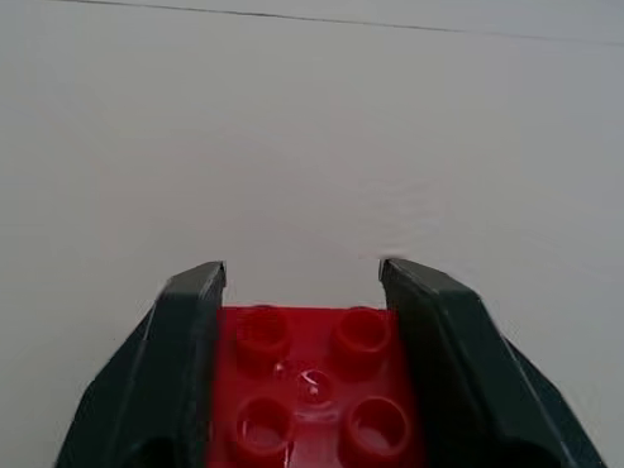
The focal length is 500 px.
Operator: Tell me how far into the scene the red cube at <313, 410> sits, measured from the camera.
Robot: Approximately 0.074 meters.
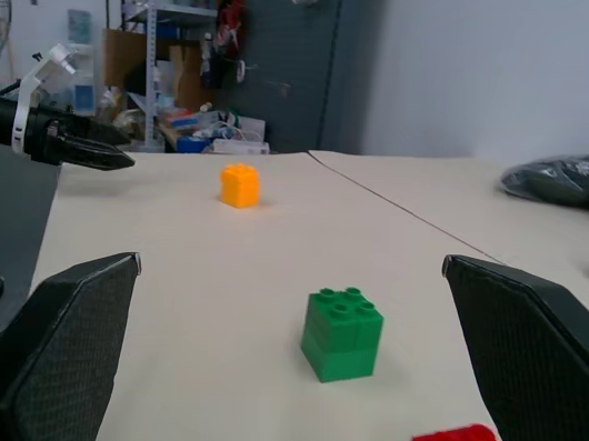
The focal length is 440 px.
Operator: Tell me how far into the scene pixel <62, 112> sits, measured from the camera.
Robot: Approximately 0.444 meters.
